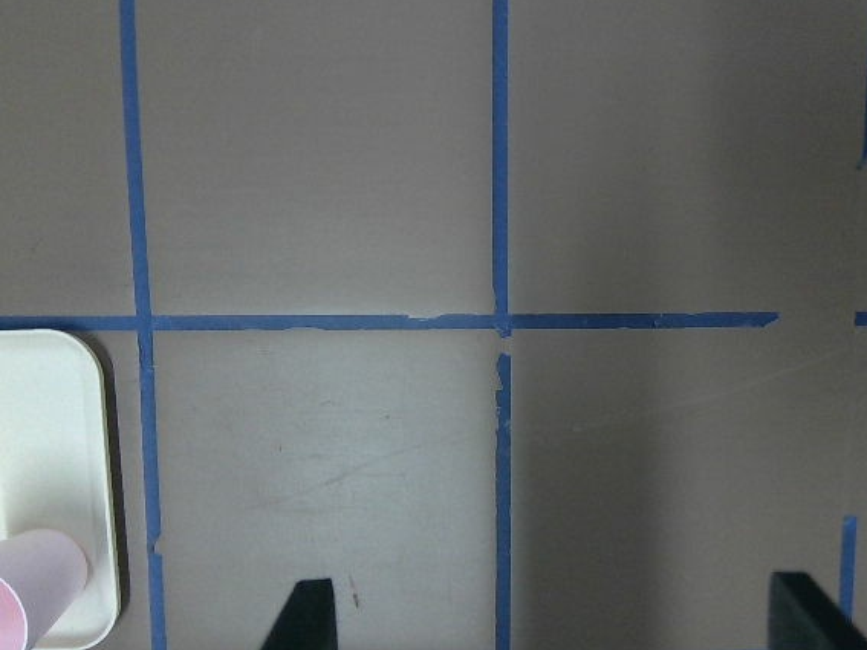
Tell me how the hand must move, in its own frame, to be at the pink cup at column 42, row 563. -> Move the gripper 0.30 m left, 0.12 m down and 0.27 m forward.
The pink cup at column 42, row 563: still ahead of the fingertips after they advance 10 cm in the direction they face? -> Yes
